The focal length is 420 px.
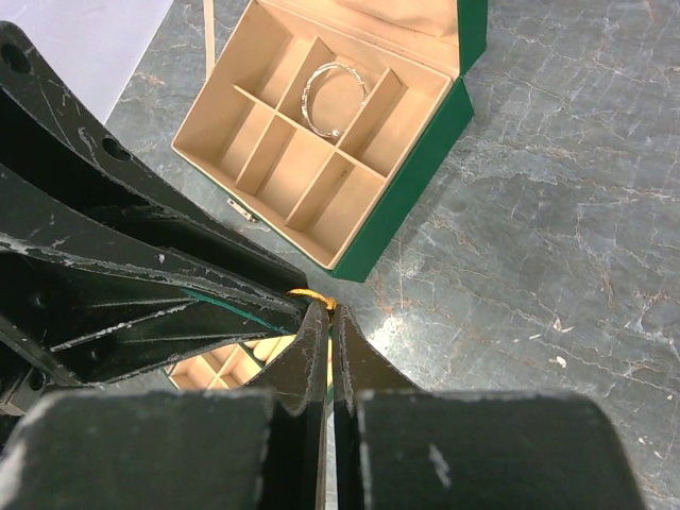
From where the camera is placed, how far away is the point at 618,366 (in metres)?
0.277

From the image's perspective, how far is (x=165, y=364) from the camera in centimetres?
14.9

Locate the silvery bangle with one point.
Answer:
[335, 96]

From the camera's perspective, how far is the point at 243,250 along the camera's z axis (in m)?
0.144

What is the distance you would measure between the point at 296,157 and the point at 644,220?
11.45 inches

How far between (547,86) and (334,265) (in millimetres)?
216

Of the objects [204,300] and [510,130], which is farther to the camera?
[510,130]

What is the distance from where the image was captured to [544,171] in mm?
313

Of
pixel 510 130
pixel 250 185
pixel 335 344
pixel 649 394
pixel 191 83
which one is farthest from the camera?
pixel 191 83

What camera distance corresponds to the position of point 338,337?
0.111 meters

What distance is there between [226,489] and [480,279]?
317 mm

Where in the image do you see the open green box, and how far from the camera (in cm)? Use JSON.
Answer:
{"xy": [409, 207], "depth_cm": 35.1}

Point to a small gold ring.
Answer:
(310, 294)

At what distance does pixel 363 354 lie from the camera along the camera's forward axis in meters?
0.097

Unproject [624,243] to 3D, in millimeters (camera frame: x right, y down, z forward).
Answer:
(197, -8, 284)

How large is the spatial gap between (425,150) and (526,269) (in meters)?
0.117

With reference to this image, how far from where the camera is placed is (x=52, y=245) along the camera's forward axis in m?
0.106

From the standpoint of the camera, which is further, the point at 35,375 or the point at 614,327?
the point at 614,327

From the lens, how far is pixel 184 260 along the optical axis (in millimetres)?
127

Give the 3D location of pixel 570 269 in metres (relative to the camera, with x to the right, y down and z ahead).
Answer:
(0.167, 0.010, 0.297)
